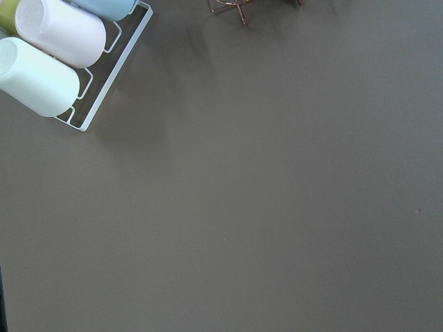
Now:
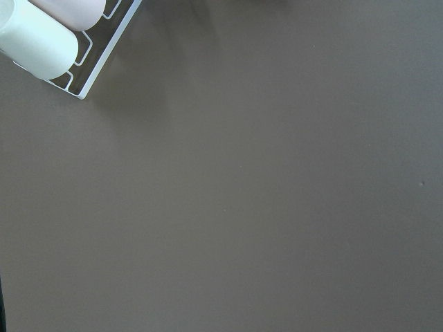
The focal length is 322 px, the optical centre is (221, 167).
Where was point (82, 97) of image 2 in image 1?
[84, 130]
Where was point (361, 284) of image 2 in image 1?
[361, 312]
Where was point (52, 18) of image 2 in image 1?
[53, 58]
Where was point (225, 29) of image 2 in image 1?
[222, 60]
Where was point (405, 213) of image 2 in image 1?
[402, 240]
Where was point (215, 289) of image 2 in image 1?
[217, 318]
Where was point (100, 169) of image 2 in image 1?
[102, 200]
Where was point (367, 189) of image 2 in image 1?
[365, 216]
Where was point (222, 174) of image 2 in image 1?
[222, 204]
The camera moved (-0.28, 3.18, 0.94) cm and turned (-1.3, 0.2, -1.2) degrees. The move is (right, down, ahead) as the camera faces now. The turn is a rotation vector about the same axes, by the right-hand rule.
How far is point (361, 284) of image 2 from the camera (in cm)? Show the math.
Match in image 1: (361, 312)
Lens distortion: small
Without the rotation = (361, 312) rotated by (1.3, -0.2, 1.2) degrees = (355, 306)
Disparity in y = 306 - 284 = 22 px
Pixels from centre = 306 - 167 = 139 px
Depth = (focal length · move down - pixels from centre · move ahead) / disparity = (322 · 3.18 - 139 · 0.94) / 22 = (1023.96 - 130.66) / 22 = 893.3 / 22 = 40.6 cm
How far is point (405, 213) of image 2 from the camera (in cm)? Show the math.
Match in image 1: (402, 240)
Lens distortion: small
Without the rotation = (402, 240) rotated by (1.3, -0.2, 1.2) degrees = (398, 236)
Disparity in y = 236 - 213 = 23 px
Pixels from centre = 236 - 167 = 69 px
Depth = (focal length · move down - pixels from centre · move ahead) / disparity = (322 · 3.18 - 69 · 0.94) / 23 = (1023.96 - 64.86) / 23 = 959.1 / 23 = 41.7 cm
